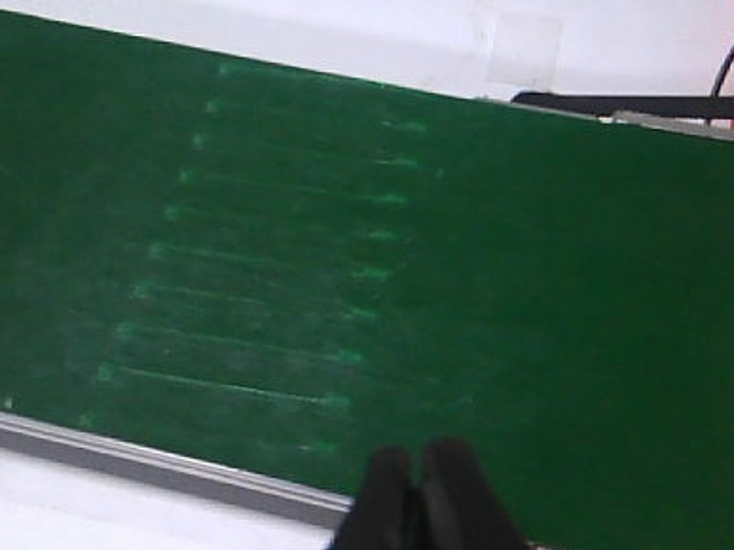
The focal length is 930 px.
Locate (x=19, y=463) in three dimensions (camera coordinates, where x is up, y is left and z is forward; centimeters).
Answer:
(-7.2, 13.1, 36.5)

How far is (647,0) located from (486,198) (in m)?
0.180

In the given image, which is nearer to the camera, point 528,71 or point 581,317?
point 581,317

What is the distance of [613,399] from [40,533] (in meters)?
0.215

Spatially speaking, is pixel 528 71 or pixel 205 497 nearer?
pixel 205 497

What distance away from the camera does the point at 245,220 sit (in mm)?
320

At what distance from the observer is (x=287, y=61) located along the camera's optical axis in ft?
1.424

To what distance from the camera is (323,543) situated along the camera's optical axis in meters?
0.342

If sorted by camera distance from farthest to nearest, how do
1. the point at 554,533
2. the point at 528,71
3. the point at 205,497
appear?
the point at 528,71 > the point at 205,497 > the point at 554,533

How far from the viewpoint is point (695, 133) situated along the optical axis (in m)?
0.317

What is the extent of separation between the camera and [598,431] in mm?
279

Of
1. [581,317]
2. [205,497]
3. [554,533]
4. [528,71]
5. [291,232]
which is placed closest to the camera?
[554,533]

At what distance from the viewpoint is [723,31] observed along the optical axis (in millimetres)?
421

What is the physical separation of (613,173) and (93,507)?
0.225 m

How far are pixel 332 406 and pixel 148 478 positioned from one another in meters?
0.105

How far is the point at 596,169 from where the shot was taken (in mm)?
316

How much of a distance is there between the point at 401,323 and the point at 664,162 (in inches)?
4.20

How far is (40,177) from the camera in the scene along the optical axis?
13.17 inches

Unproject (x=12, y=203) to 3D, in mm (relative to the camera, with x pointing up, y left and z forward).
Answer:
(25, 122, 331)

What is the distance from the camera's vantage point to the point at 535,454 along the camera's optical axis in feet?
0.911

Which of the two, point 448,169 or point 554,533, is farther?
point 448,169

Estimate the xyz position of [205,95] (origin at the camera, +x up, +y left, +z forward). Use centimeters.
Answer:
(6.5, 5.8, 34.3)
